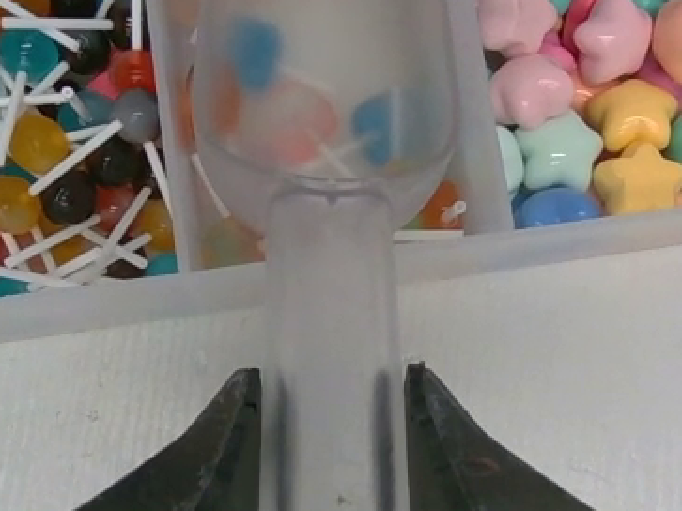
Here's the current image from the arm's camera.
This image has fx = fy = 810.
Of the surface at x=440, y=237 and the surface at x=352, y=123, the one in front from the camera's view is the surface at x=352, y=123.
Checking the surface at x=391, y=57 against the surface at x=645, y=457, the farther from the camera turns out to be the surface at x=645, y=457.
Of the surface at x=581, y=192 and the surface at x=348, y=27, the one farther from the camera is the surface at x=581, y=192.
The range from the camera to the surface at x=645, y=177 is 8.3 inches.
The distance of the surface at x=440, y=237 from the surface at x=645, y=177 is about 2.3 inches.
